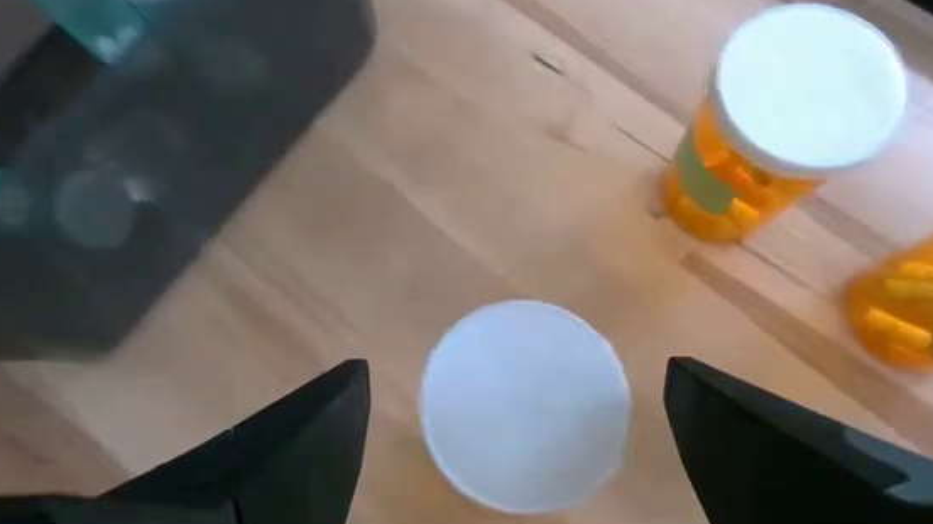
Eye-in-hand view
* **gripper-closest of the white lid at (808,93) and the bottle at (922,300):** white lid
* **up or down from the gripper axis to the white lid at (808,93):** up
